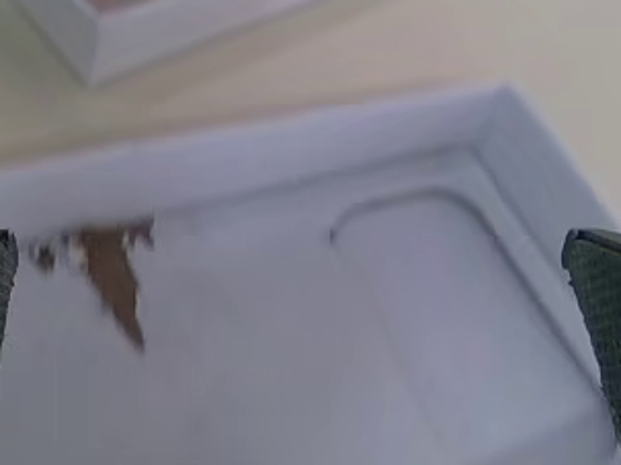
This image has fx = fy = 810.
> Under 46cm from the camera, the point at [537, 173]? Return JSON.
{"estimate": true}
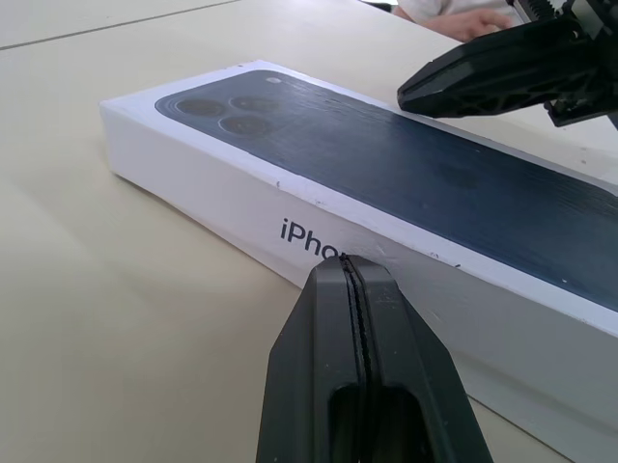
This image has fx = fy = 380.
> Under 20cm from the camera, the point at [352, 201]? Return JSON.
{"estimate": true}
